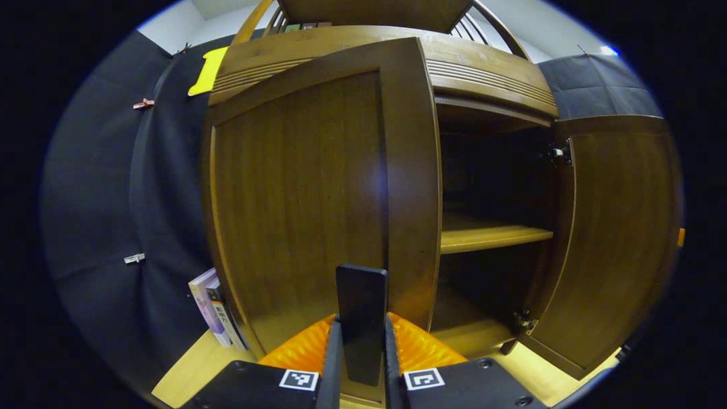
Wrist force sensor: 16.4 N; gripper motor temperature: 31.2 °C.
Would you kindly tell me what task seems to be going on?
The gripper seems to be opening or closing a cabinet door.

distance camera the spot at pixel [371, 202]
A rough figure will do.
0.12 m.

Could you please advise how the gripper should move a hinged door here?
Swing it slowly along its hinge arc.

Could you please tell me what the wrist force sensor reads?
The wrist force sensor reads 16.4 N.

In this picture, how far from the camera is the shoe cabinet at [375, 56]? A rough figure will do.
0.10 m.

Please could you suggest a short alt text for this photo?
Gripper in front of a wooden cabinet

Between the spot at pixel [384, 266] and the spot at [361, 313], which is at greater depth?
The spot at pixel [384, 266].

Which is the more faraway one, the spot at pixel [468, 80] or the spot at pixel [394, 124]?
The spot at pixel [468, 80].

